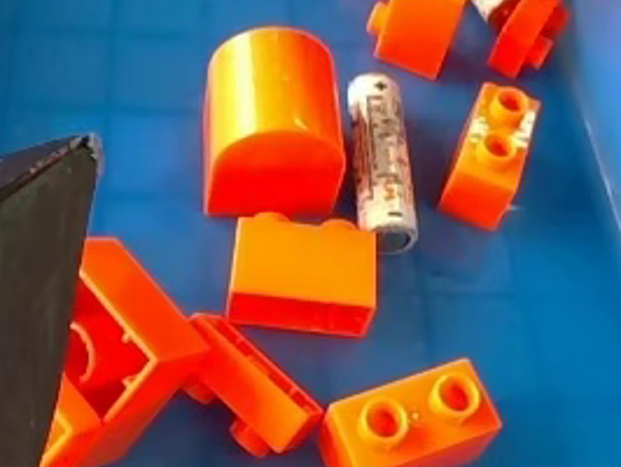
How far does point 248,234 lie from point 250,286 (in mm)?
12

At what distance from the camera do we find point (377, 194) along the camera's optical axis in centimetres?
20.7

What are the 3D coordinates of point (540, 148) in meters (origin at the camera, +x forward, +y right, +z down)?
(0.239, 0.060, -0.022)

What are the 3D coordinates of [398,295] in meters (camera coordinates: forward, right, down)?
(0.209, 0.019, 0.013)

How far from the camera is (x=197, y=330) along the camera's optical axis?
179 mm

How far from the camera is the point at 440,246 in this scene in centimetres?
21.8

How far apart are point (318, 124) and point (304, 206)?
23 millimetres

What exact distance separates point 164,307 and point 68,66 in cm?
8.8

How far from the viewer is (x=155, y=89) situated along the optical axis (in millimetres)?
230

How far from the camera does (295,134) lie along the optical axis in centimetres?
19.1

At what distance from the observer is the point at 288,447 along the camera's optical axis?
0.577 feet

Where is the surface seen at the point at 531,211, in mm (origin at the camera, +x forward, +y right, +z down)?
(228, 54, -6)

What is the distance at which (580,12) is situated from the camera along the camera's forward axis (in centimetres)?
24.7

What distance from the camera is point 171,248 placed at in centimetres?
20.7

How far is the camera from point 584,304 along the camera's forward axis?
0.714ft

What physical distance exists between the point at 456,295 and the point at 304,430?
5.3cm

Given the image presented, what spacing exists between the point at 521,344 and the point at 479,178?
0.124 ft

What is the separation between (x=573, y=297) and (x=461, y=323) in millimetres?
30
